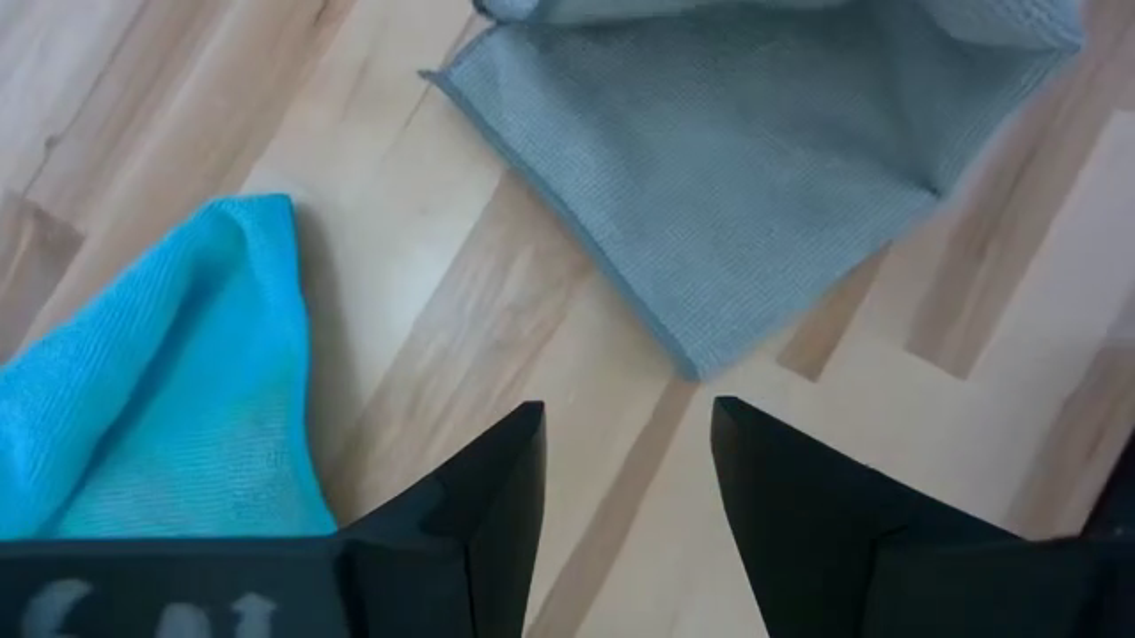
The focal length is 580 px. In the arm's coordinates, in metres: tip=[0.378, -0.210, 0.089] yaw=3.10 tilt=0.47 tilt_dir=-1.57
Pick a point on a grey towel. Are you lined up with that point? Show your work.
Grey towel: at (738, 133)
Where the gripper would land: (609, 410)
Offset right in the picture ≈ 0.047 m
Offset up in the picture ≈ 0.098 m
Picture right, in the arm's axes = (cos(yaw), sin(yaw)) = (cos(3.10), sin(3.10)) = (-0.999, 0.042)
Picture up, in the arm's axes = (-sin(yaw), cos(yaw)) = (-0.042, -0.999)
Move = offset right × picture right + offset up × picture up = 0.047 × (-0.999, 0.042) + 0.098 × (-0.042, -0.999) = (-0.051, -0.096) m
Target = tip + move = (0.378, -0.210) + (-0.051, -0.096) = (0.327, -0.306) m
Length of the move = √((-0.051)² + (-0.096)²) = 0.109 m
Lined up (within 0.02 m)? 0.109 ≥ 0.02, so no
